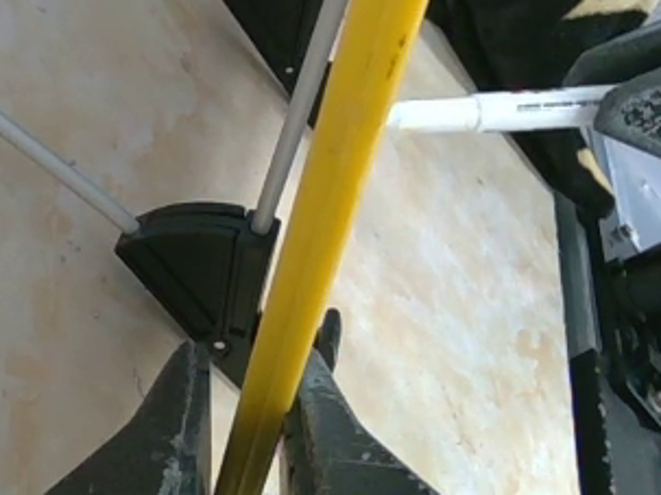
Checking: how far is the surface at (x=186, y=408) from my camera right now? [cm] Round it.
11 centimeters

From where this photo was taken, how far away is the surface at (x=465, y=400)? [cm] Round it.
39 centimeters

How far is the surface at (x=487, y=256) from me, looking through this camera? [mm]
491 millimeters

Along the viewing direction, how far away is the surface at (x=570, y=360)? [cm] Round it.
53 centimeters

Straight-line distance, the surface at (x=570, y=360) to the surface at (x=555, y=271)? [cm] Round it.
6 centimeters

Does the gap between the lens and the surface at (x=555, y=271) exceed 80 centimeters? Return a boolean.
false

